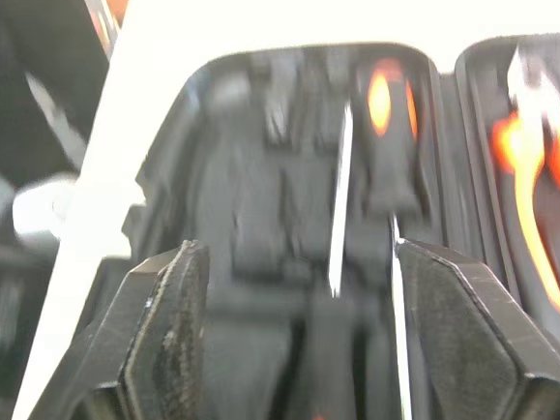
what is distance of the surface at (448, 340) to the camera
73 millimeters.
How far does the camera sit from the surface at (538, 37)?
193 millimeters.
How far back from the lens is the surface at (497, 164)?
160 millimeters.
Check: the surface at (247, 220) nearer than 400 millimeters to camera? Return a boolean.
True
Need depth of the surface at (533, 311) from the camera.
123 millimeters.
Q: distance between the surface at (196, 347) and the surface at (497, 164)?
146 millimeters.
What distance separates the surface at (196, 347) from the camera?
76 millimeters.
